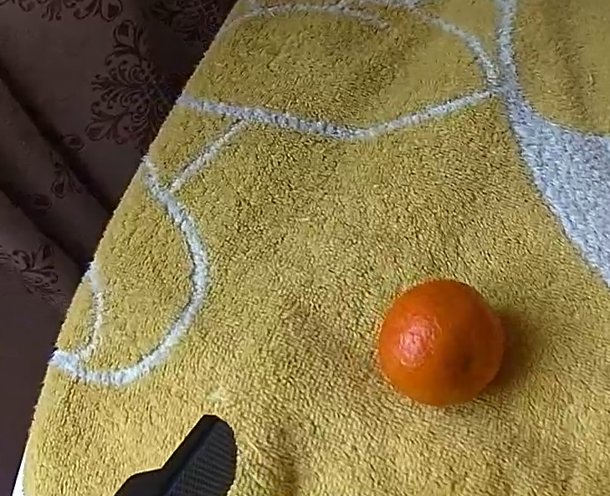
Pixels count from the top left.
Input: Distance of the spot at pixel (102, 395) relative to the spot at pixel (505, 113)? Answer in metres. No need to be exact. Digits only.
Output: 0.20
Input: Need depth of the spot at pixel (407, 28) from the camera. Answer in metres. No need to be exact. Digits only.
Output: 0.24
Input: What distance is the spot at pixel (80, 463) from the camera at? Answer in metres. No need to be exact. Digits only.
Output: 0.17
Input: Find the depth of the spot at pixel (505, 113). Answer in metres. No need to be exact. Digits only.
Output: 0.20
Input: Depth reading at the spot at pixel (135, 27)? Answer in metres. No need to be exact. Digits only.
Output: 0.39
